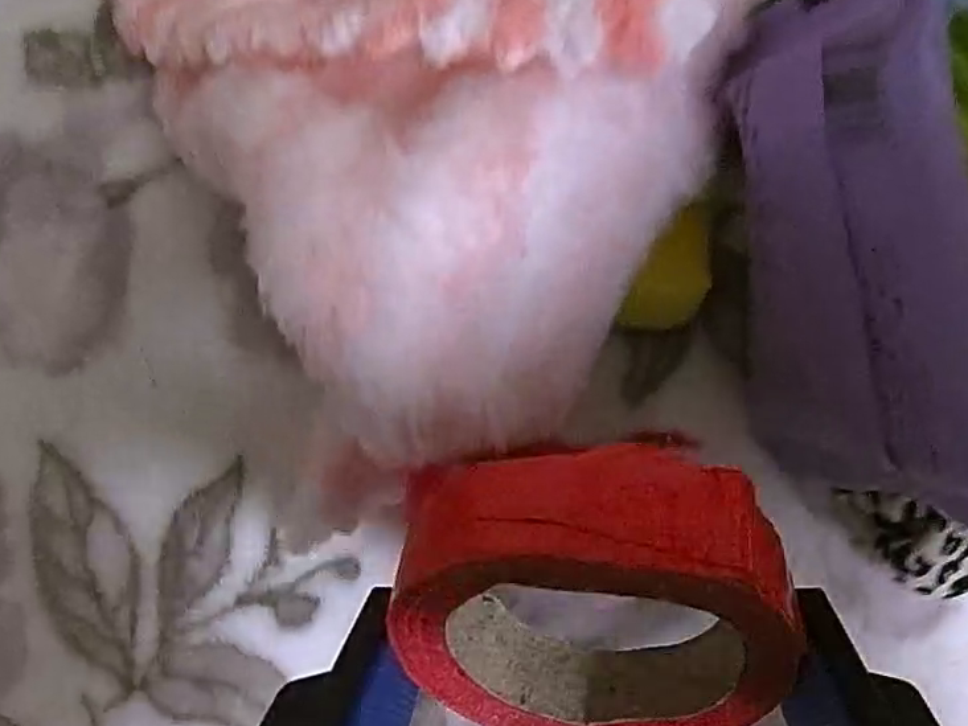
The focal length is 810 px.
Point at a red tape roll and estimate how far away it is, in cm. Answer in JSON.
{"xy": [642, 520], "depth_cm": 9.4}
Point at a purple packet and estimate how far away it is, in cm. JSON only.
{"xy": [869, 306], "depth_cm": 13.1}
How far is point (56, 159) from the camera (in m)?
0.15
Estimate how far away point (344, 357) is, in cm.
10.2
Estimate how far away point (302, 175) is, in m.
0.10
